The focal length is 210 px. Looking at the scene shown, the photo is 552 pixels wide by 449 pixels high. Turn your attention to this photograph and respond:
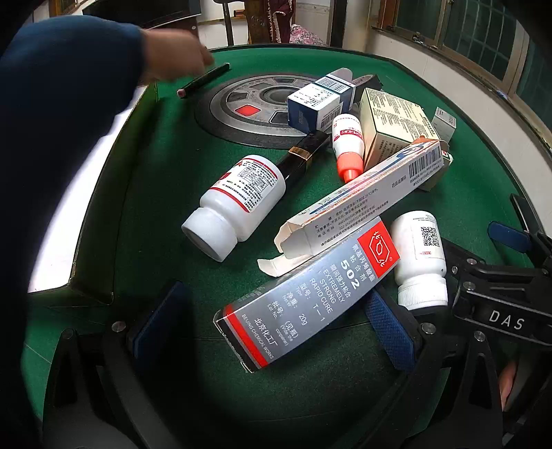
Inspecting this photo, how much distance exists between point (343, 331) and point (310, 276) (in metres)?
0.047

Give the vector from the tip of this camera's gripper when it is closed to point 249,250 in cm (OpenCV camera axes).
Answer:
(-1.5, -1.9, 0.2)

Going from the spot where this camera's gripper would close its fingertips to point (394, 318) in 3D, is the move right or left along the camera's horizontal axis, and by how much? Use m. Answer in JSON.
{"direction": "right", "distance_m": 0.053}

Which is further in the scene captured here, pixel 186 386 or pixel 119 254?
pixel 119 254

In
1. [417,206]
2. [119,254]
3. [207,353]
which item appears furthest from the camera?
[417,206]

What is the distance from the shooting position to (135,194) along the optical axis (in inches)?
6.11

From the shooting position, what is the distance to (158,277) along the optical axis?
0.397ft

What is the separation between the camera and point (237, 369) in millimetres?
96

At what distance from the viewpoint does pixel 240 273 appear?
0.410ft

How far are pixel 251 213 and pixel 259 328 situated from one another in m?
0.062

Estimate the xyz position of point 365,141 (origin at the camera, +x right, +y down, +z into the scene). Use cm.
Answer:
(7.5, -6.8, 15.3)

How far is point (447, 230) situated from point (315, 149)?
0.461ft

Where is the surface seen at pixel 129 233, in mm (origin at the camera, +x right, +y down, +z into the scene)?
(-111, 7, 136)

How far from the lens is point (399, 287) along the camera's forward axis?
0.355 ft

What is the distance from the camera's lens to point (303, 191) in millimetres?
157

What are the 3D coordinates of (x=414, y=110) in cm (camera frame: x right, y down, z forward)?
(14.1, -11.5, 15.4)

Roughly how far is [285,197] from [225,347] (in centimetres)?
10.8

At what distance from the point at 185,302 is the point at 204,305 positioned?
1.1 cm

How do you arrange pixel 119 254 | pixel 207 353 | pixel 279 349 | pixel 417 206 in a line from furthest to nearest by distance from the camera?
pixel 417 206 > pixel 119 254 > pixel 207 353 > pixel 279 349

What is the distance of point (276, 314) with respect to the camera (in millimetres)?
84

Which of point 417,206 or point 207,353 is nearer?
point 207,353

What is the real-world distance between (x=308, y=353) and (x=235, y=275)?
6.3 centimetres

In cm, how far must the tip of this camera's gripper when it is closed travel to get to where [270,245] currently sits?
2.2

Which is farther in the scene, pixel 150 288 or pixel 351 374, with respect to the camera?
pixel 150 288

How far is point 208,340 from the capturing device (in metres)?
0.104

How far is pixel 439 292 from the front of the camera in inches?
3.37

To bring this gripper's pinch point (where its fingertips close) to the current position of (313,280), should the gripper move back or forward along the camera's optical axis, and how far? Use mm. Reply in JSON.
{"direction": "back", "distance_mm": 39}
